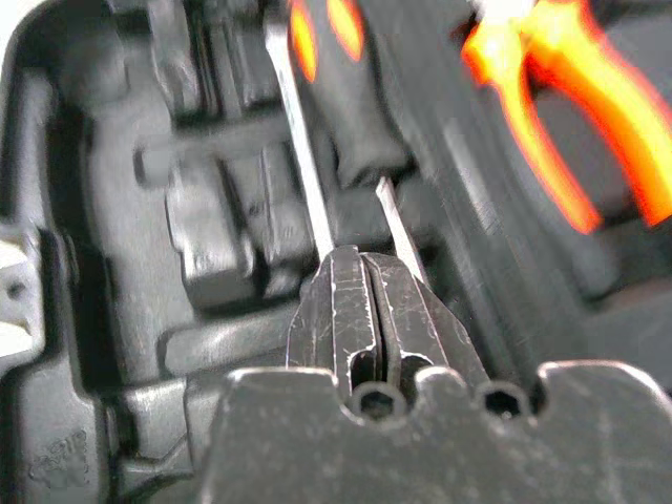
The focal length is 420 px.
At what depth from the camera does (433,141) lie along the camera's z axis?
117 mm

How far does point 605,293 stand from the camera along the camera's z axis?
112mm

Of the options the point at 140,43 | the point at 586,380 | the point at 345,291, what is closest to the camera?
the point at 586,380

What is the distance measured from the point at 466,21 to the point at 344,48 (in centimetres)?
4.1

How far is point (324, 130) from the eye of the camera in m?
0.13

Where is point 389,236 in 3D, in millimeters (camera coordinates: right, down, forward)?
(16, -4, 117)

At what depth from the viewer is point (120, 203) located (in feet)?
0.45

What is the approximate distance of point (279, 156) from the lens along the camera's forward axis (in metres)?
0.13

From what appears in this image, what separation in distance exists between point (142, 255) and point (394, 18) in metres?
0.12

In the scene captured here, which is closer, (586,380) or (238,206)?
(586,380)

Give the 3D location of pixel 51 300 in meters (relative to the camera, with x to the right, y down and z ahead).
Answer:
(-0.074, 0.014, 0.109)

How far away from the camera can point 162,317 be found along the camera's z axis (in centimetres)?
12.4

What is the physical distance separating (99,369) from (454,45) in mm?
139

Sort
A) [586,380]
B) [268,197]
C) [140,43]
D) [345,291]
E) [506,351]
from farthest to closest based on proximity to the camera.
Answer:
[140,43] → [268,197] → [506,351] → [345,291] → [586,380]

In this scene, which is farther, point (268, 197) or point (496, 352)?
point (268, 197)

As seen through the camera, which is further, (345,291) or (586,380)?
(345,291)

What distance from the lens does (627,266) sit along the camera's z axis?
115mm

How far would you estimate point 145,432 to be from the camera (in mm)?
108

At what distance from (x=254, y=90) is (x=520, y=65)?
0.09 m

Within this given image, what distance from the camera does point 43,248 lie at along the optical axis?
0.366 feet

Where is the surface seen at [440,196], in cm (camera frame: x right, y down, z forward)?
(3.0, -1.5, 11.5)

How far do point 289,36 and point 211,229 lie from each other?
81 mm
